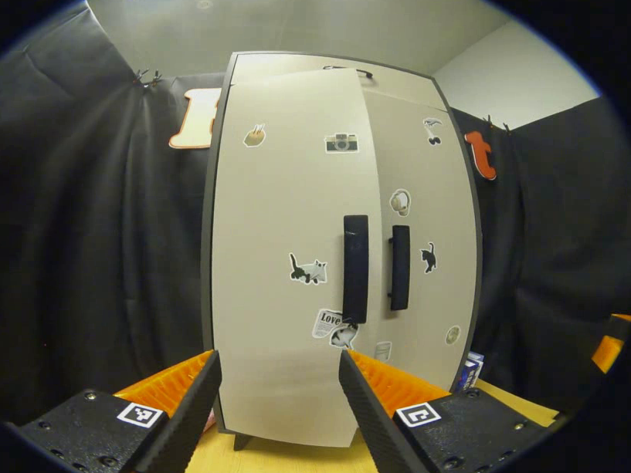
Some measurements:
Query: Depth estimate for point (302, 140), please.
Result: 28.5 cm
Query: does the camera sit more than 50 cm from the pale shoe cabinet at pixel (281, 396)
True or false?
Result: false
Query: How far away does point (160, 286) sit from the point where this was shot?
Result: 62.1 cm
Query: Give me the depth of point (123, 102).
Result: 52.2 cm
Query: How far off is point (288, 312) from whoever took this picture?
Result: 26.4 cm
Query: Which one's nearer, point (381, 376) or point (134, 291)?
Result: point (381, 376)
